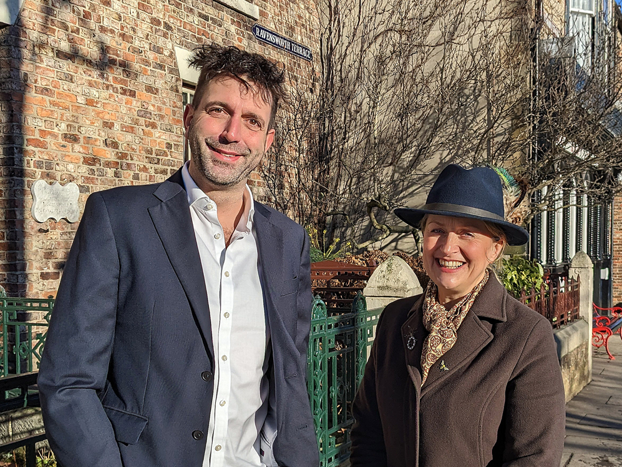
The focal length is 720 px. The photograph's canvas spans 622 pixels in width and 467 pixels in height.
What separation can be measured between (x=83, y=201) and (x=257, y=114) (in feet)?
14.8

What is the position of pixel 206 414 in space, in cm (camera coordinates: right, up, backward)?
(-29, -51, -206)

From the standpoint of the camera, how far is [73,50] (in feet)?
21.2

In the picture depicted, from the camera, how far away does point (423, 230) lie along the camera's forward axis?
259 centimetres

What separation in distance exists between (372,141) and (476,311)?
8.37 meters

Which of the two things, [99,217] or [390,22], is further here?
[390,22]

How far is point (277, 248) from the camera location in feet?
7.87

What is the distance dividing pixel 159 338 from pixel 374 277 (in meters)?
3.40

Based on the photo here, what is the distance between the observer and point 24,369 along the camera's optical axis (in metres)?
6.00

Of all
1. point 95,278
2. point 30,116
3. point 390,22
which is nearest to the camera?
point 95,278

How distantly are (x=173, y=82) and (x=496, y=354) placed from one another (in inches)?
238

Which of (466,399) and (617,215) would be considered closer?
(466,399)

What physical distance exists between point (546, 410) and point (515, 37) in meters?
9.26

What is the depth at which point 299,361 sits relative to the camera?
236 centimetres

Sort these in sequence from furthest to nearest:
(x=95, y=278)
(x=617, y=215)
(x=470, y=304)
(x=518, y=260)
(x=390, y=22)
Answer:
(x=617, y=215)
(x=390, y=22)
(x=518, y=260)
(x=470, y=304)
(x=95, y=278)

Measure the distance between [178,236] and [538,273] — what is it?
7.06 m

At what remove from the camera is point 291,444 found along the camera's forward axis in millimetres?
2301

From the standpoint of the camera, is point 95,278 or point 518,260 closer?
point 95,278

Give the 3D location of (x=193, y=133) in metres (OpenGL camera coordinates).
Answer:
(-0.37, 0.31, -2.31)

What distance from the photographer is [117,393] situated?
6.72 feet

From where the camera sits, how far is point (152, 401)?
2.03 metres

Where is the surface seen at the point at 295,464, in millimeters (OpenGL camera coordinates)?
(-48, -734, -2310)

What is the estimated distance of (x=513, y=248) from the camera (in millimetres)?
10023
